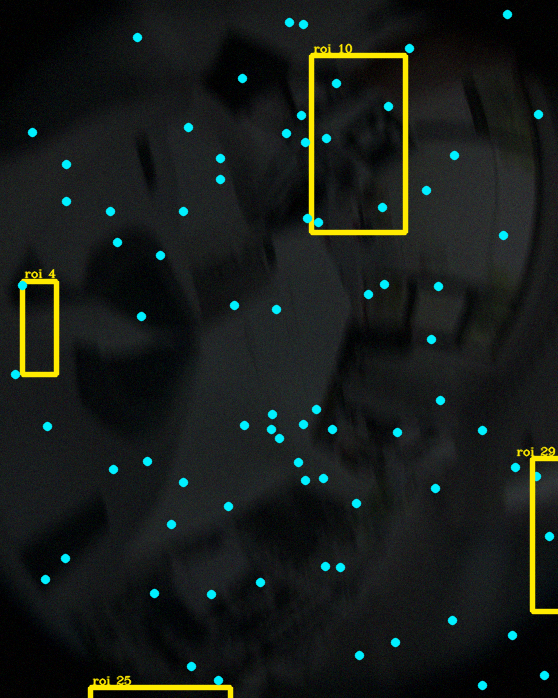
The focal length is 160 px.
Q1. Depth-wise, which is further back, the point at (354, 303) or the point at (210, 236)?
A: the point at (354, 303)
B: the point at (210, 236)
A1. A

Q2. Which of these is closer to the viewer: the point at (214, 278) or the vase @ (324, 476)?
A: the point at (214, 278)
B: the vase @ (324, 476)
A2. A

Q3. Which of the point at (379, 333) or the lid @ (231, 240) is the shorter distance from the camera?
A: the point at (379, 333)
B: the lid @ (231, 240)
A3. B

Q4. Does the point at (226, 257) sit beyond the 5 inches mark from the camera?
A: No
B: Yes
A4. B

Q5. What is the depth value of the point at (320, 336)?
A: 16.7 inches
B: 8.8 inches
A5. A

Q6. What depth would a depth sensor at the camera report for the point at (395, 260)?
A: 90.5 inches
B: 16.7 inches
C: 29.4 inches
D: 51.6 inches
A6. D

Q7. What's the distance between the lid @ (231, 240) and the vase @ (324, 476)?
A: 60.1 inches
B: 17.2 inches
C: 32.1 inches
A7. B

